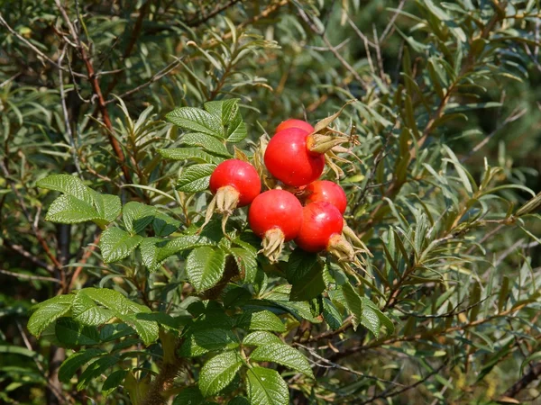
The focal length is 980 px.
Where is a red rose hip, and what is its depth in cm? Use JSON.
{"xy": [275, 220], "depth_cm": 43.8}
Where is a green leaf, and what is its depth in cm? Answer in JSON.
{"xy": [125, 311], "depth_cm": 46.5}
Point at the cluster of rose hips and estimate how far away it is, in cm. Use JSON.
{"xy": [289, 198], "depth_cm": 44.5}
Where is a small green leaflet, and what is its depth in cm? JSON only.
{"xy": [282, 357], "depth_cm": 44.3}
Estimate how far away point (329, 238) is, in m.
0.446
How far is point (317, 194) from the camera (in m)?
0.464
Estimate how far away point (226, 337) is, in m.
0.454
